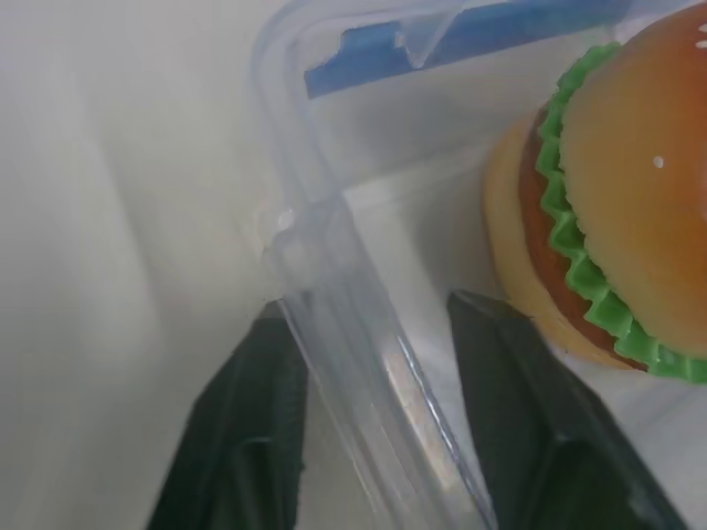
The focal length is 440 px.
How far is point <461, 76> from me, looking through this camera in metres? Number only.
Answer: 0.153
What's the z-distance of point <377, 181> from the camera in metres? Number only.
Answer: 0.138
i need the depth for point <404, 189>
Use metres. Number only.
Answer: 0.140
